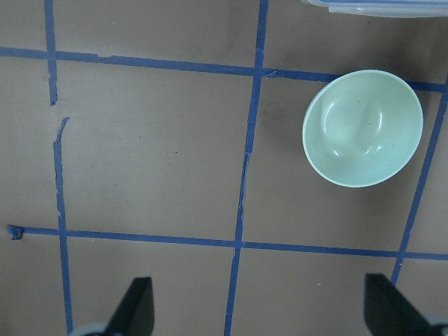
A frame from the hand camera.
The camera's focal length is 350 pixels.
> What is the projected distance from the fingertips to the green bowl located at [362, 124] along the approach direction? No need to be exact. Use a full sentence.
The approach depth from the fingertips to the green bowl is about 11 inches.
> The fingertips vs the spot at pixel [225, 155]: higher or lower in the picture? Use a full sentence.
The fingertips are lower in the picture.
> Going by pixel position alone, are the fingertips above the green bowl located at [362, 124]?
No.
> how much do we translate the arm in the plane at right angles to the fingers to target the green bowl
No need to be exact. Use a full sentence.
Centering the claw on the green bowl means moving it 6 inches to the right and 3 inches up.
